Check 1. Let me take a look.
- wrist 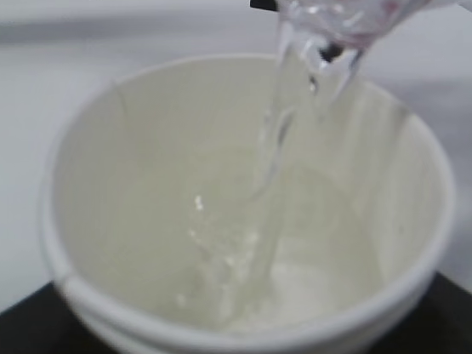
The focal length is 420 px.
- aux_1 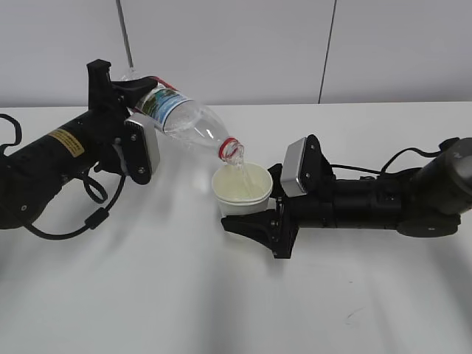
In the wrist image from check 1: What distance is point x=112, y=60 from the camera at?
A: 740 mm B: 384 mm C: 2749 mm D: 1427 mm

B

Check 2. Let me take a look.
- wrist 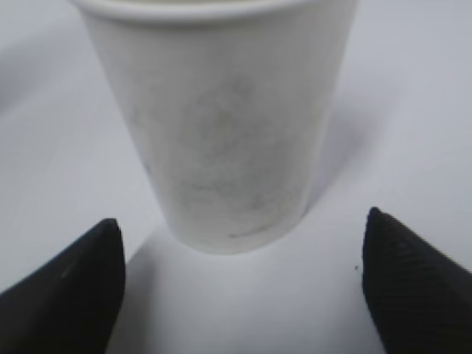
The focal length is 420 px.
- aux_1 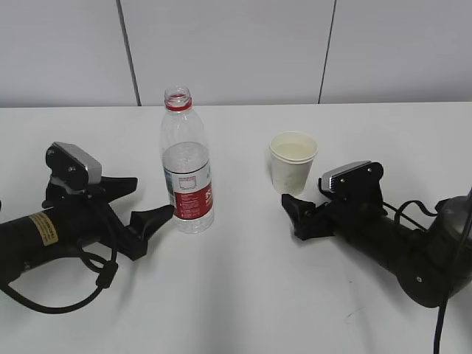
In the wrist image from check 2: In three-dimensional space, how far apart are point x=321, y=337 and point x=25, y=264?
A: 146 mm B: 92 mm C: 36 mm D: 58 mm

B

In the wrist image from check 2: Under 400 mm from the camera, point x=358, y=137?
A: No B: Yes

B

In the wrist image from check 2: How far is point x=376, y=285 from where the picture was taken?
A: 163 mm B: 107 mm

B

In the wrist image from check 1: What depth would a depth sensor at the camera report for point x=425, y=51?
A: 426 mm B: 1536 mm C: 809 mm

A

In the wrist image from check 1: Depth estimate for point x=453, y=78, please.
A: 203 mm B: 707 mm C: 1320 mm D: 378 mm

D

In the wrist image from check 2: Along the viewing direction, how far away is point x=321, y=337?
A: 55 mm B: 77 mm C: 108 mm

C

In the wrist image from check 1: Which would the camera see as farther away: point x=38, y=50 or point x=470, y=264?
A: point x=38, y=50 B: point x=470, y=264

A

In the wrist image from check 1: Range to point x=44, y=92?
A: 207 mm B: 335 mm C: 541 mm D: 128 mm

B

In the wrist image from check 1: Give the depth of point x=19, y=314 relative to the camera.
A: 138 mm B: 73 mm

B

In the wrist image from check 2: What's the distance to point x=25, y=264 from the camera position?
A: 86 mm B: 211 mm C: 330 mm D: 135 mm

D

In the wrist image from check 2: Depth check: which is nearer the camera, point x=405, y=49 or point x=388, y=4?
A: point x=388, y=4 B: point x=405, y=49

B

